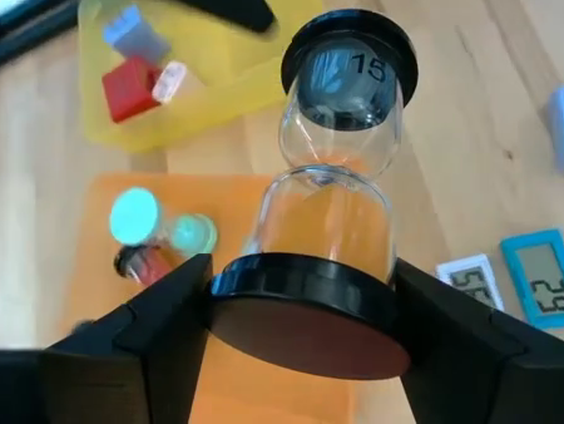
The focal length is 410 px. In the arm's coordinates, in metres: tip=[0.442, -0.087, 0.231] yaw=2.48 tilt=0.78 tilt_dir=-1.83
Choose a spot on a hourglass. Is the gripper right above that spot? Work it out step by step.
Hourglass: pixel (334, 186)
Where the gripper would land: (293, 273)
Offset right in the image: about 0.016 m
Offset up in the image: about 0.015 m
Image right, in the arm's axes = (cos(yaw), sin(yaw)) = (cos(2.48), sin(2.48)) = (-0.789, 0.614)
Image up, in the arm's axes = (-sin(yaw), cos(yaw)) = (-0.614, -0.789)
Move = offset right * image right + offset up * image up = 0.016 * (-0.789, 0.614) + 0.015 * (-0.614, -0.789) = (-0.022, -0.002) m
New position = tip + move = (0.442, -0.087) + (-0.022, -0.002) = (0.420, -0.089) m
Length of the move = sqrt((-0.022)^2 + (-0.002)^2) = 0.022 m
Lined up (within 0.02 m)? 0.022 >= 0.02, so no
